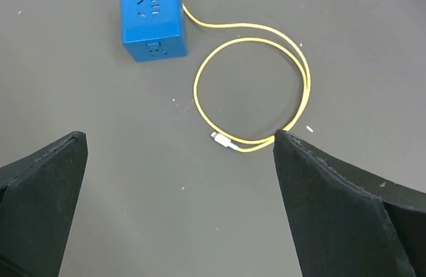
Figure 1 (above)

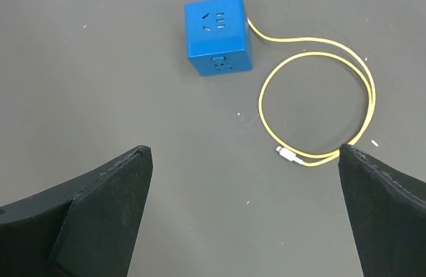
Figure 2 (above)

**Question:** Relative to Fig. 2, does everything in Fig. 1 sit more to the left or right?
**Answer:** left

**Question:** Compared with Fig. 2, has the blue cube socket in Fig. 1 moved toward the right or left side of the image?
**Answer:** left

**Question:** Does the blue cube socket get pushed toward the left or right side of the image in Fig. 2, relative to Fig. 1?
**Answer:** right

